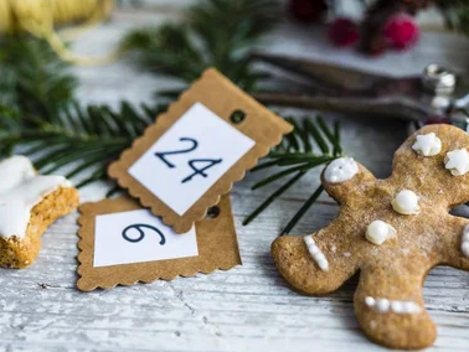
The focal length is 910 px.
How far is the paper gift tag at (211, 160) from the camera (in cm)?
29.2
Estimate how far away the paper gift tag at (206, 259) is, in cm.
27.4
